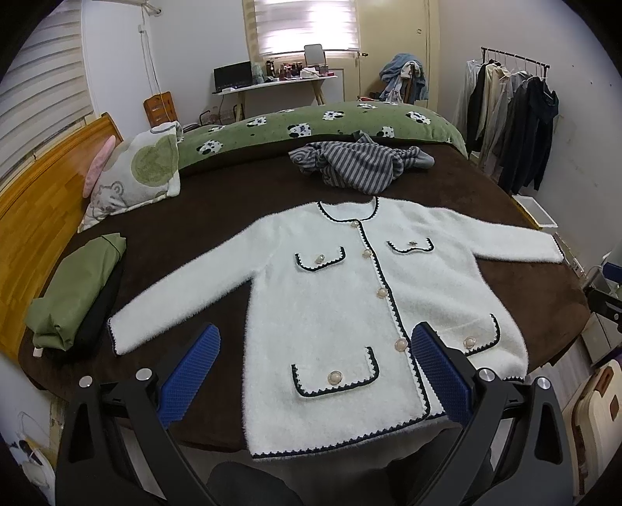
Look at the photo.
**Tell me how far into the scene point (472,131) sits, measured from the camera.**
Approximately 1179 mm

**Tell me how far into the scene point (292,62) sits, measured from the camera.**
Approximately 1669 mm

**Tell me how far into the scene point (361,118) sits, measured from the camera.**
Approximately 928 mm

